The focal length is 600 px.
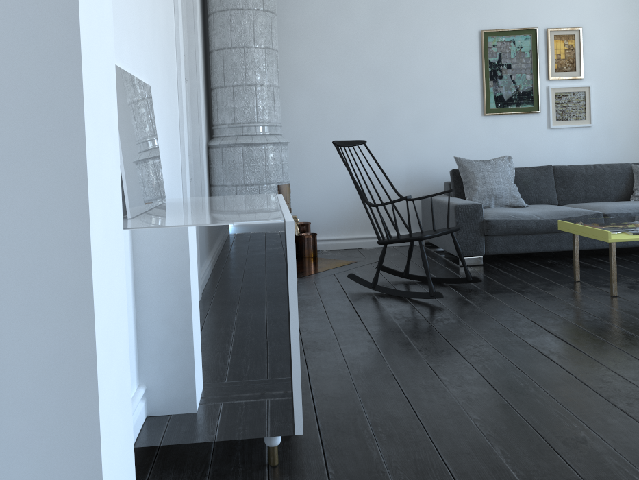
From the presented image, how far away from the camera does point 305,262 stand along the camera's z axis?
5.16m

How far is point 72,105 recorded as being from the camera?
0.94m

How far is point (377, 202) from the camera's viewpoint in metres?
5.76

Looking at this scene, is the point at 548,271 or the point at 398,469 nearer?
the point at 398,469

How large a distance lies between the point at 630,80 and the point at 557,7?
102 cm

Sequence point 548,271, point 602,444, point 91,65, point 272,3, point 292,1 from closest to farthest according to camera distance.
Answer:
1. point 91,65
2. point 602,444
3. point 548,271
4. point 272,3
5. point 292,1

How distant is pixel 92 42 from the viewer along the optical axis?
993 millimetres

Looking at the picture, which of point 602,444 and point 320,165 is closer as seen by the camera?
point 602,444

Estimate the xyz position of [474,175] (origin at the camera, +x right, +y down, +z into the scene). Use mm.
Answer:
(1332, -549, 5158)

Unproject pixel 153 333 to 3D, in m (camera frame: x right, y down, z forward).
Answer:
(-0.46, 0.26, 1.72)

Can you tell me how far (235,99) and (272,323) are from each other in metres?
3.49

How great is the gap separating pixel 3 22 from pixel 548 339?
106 inches

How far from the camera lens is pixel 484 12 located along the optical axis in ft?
18.4

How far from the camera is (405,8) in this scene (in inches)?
217

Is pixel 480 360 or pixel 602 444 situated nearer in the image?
pixel 602 444

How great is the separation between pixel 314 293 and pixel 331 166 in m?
1.95

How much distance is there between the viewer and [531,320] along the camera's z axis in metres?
3.25

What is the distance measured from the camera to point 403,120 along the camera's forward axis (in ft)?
18.6

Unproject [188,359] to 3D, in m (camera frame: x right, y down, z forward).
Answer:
(-0.37, 0.33, 1.74)

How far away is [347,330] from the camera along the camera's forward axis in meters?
3.19

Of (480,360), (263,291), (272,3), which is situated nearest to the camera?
(263,291)

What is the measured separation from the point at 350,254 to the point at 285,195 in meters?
0.82

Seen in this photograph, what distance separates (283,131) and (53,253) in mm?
4725
